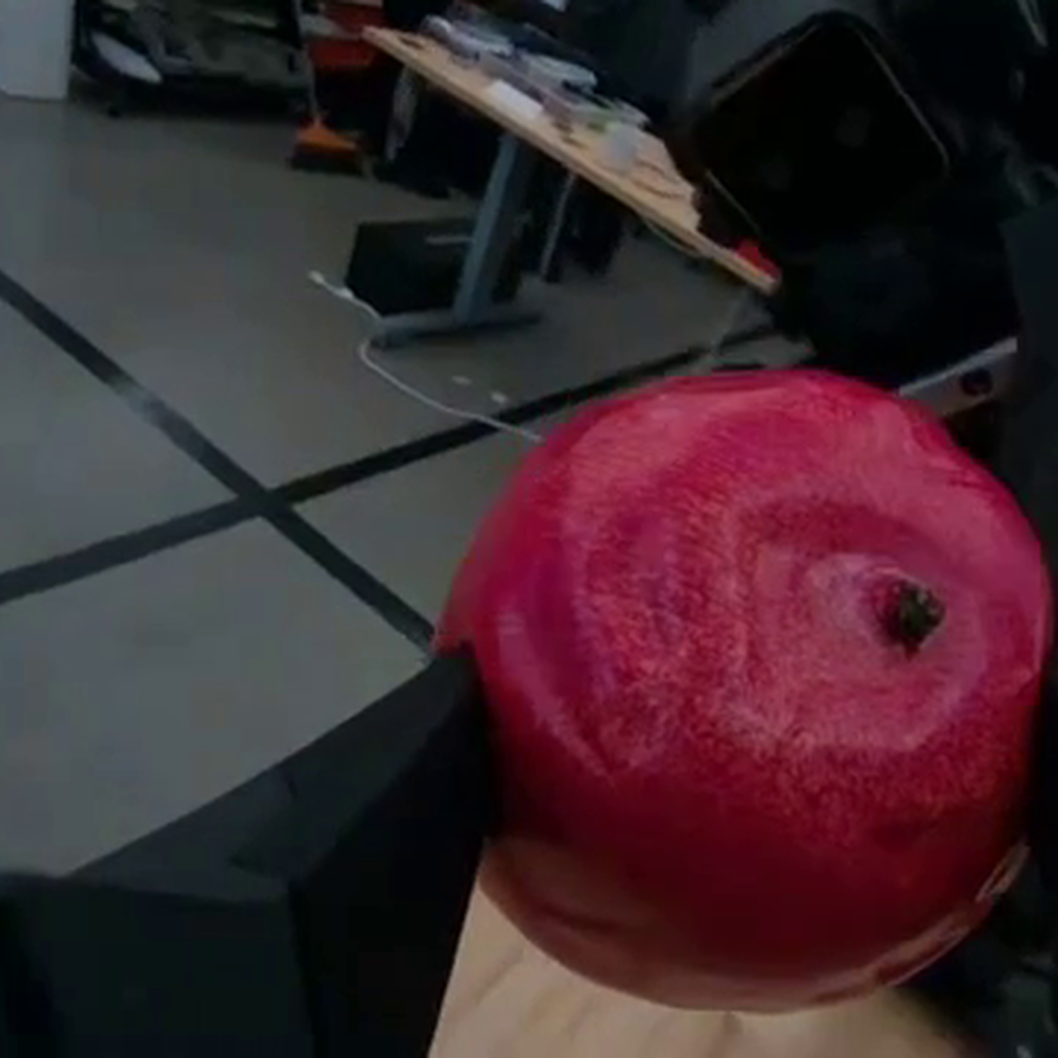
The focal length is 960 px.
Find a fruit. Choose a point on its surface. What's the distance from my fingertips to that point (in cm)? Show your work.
Where the fingertips would meet: at (759, 704), depth ≈ 11.0 cm
Fruit: at (753, 606), depth ≈ 9.3 cm
Forward = object depth − fingertip depth = 9.3 − 11.0 = -1.7 cm
Right of the fingertips ≈ -0.2 cm
Down from the fingertips ≈ -1.2 cm
Total distance = √(forward² + right² + down²) = √((-1.7)² + (-0.2)² + (-1.2)²) = 2.1 cm
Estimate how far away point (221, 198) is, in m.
3.22
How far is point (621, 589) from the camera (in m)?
0.09
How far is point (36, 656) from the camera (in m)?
1.55
